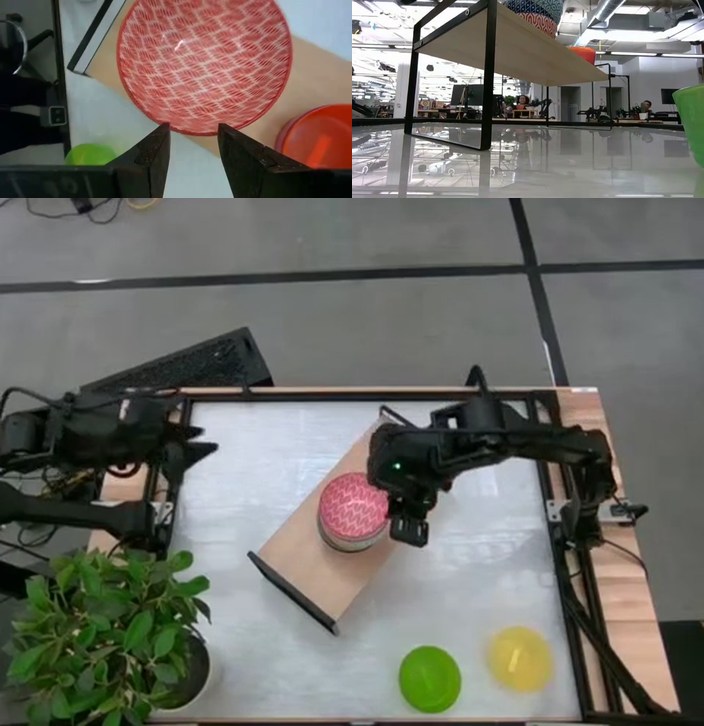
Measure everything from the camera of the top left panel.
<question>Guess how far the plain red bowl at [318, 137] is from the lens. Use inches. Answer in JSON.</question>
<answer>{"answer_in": 9}</answer>
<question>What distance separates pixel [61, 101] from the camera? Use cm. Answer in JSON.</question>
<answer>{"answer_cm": 43}</answer>
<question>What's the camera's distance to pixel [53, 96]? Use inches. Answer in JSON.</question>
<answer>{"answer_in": 17}</answer>
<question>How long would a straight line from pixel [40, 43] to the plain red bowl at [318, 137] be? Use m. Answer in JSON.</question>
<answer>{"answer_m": 1.76}</answer>
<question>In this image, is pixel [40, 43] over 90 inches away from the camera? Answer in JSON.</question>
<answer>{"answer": false}</answer>
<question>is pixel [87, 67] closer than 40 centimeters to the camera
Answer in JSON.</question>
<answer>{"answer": true}</answer>
